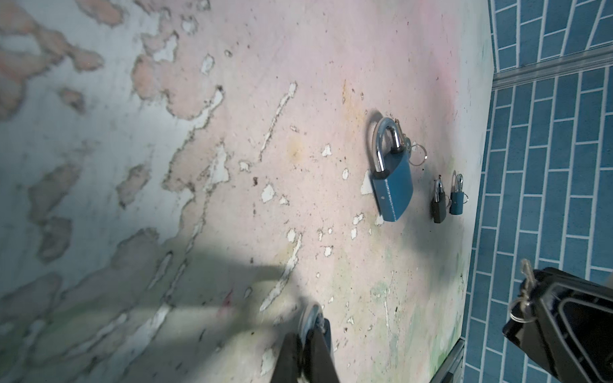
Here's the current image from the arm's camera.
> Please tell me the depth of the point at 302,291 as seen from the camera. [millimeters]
122 mm
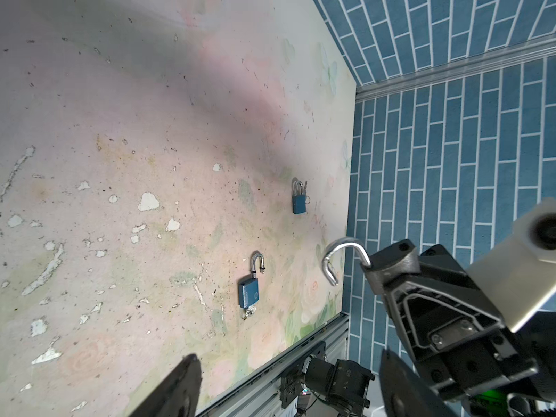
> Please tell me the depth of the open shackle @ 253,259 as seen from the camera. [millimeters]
381 mm
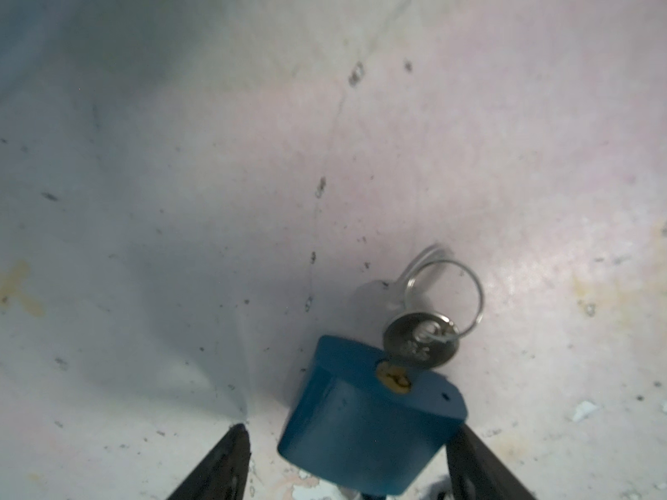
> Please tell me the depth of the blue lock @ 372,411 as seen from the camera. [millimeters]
70 mm
